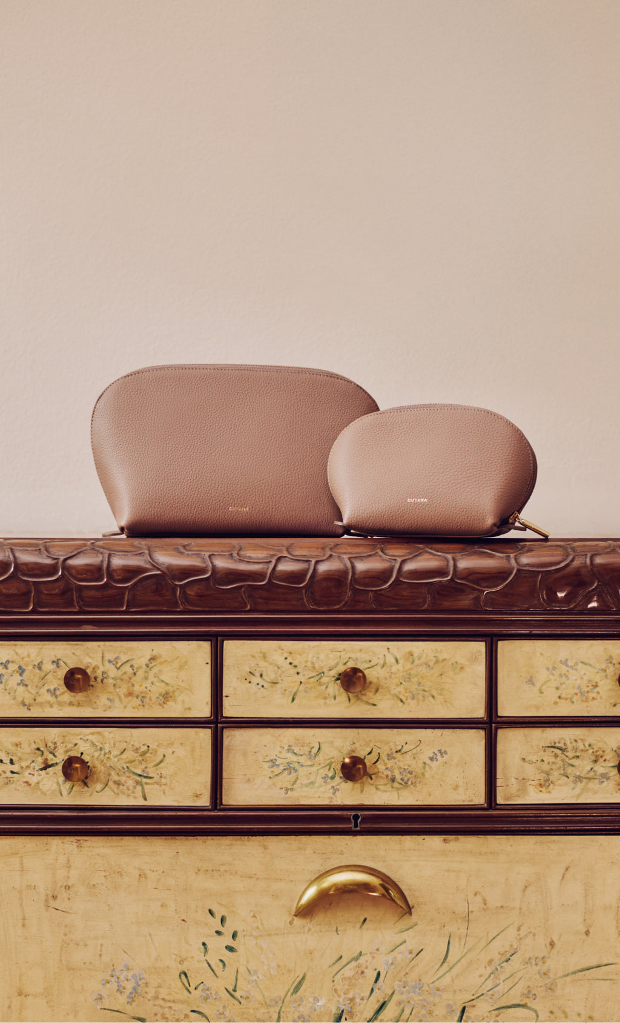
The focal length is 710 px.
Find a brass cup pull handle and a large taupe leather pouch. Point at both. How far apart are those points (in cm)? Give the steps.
Brass cup pull handle: pixel (353, 886), depth ~ 52.5 cm
Large taupe leather pouch: pixel (222, 449), depth ~ 67.0 cm
Gap in the image plane ~ 35.4 cm
Depth gap = 67.0 - 52.5 = 14.5 cm
Total distance = sqrt(gap in the image plane**2 + depth gap**2) = sqrt(35.4**2 + 14.5**2) = 38.3 cm
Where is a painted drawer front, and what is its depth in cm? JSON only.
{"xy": [382, 670], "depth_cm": 54.2}
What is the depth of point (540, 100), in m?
0.88
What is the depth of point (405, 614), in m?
0.54
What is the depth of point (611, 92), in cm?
88.5
